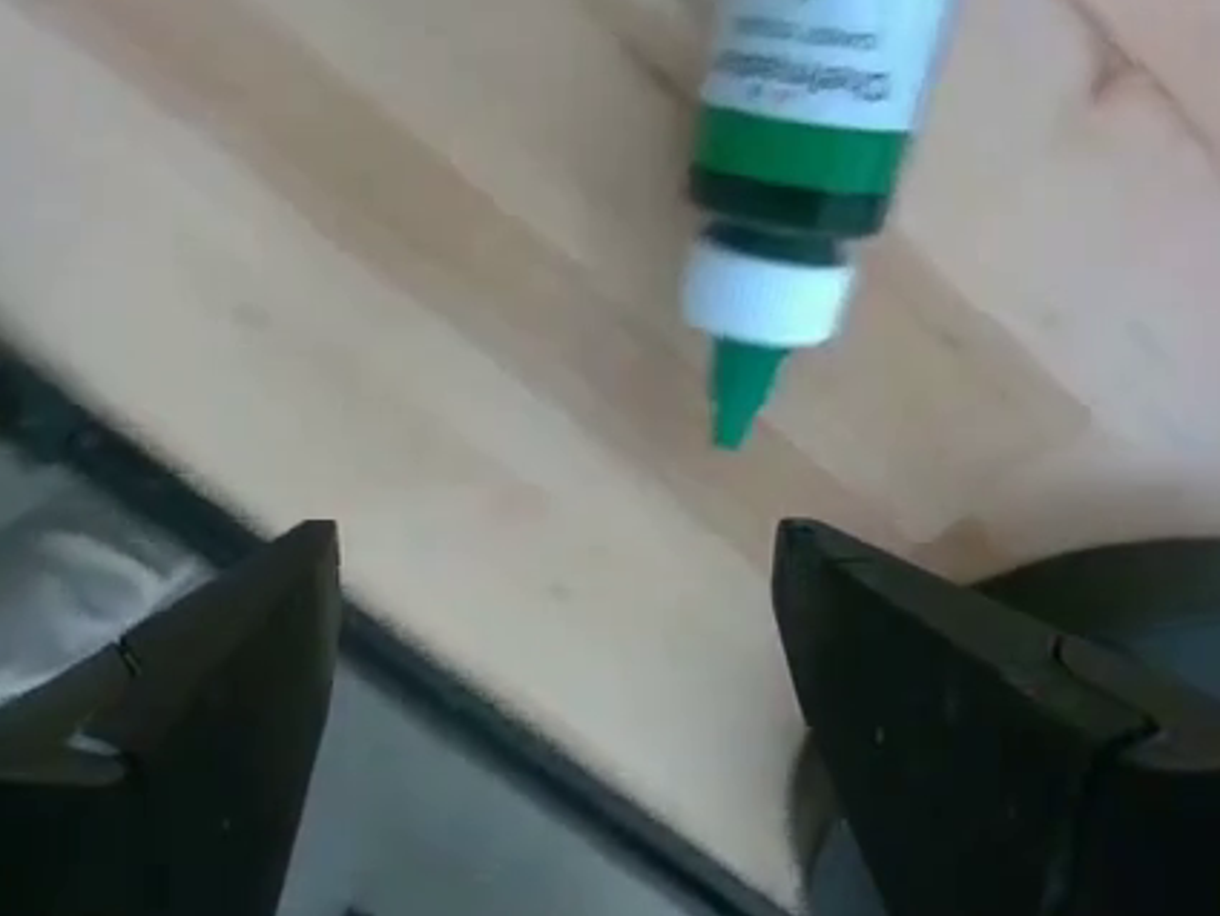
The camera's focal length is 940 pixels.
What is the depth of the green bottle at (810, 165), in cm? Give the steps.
Physical size ~ 3.1 cm
Edge pixels: (695, 141), (894, 184)
Apparent size = sqrt((894 - 695)**2 + (184 - 141)**2) = 204 px
Distance = focal length * physical size / apparent size = 940 * 3.1 / 204 = 14.3 cm
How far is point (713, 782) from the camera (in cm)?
23.3
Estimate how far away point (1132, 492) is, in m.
0.187
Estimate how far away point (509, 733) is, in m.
0.236
